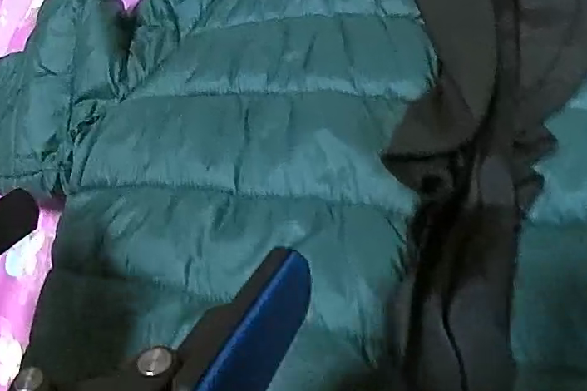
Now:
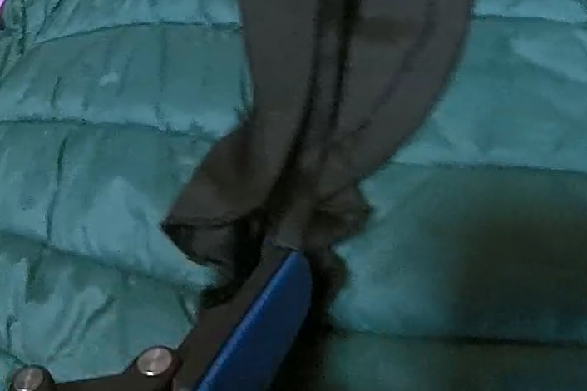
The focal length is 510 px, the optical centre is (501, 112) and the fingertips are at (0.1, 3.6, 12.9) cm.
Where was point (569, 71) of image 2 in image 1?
out of view
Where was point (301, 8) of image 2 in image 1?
[477, 0]
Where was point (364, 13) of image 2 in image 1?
[523, 5]
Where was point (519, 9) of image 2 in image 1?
out of view
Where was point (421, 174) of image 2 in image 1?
out of view
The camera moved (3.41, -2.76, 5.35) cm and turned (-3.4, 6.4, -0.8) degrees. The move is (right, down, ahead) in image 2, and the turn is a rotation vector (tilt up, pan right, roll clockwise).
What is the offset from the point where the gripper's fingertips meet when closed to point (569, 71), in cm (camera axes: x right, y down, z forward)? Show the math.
In image 1: out of view, so can't triangulate
Depth ≈ 15.8 cm
Right of the camera = (x - centre x) × depth / focal length = (569 - 501) × 15.8 / 510 = 2.1 cm
Down from the camera = (y - centre y) × depth / focal length = (71 - 112) × 15.8 / 510 = -1.3 cm
From the fingertips = (right, down, depth) - fingertips = (2.1, -1.3, 15.8) - (0.1, 3.6, 12.9) = (2.0, -4.9, 2.9) cm
If I closed now, would that point be between the fingertips? no
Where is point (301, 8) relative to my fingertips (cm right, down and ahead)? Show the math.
In image 1: (477, 0)
Lens distortion: too large to triangulate
Depth ≈ 16.5 cm
Right of the camera ≈ -7.0 cm
Down from the camera ≈ -3.6 cm
From the fingertips = (right, down, depth) - fingertips = (-7.0, -3.6, 16.5) - (0.1, 3.6, 12.9) = (-7.1, -7.2, 3.6) cm
If I closed now, would that point be between the fingertips? no
